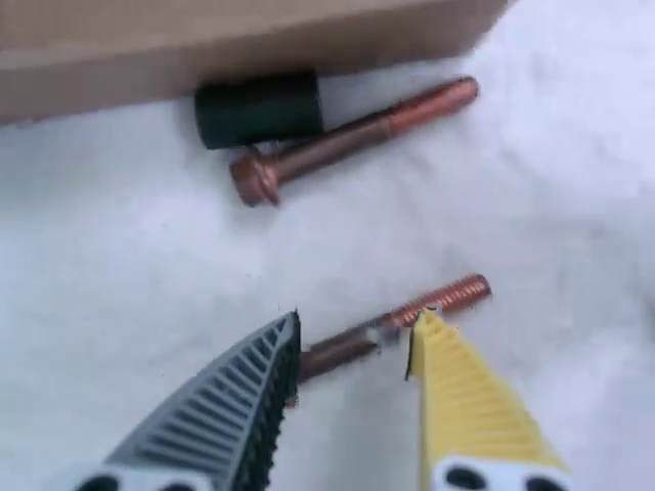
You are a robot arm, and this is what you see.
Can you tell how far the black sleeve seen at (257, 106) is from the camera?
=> 16.1 cm.
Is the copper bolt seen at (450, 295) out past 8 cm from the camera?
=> Yes.
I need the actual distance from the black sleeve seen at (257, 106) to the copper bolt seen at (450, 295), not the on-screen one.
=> 9.9 cm.
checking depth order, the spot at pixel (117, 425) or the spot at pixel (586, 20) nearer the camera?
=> The spot at pixel (117, 425).
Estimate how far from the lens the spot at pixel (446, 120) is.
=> 18.1 cm.
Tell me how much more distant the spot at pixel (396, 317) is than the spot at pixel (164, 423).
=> 8.0 cm.
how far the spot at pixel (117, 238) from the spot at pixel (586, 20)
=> 21.2 cm.
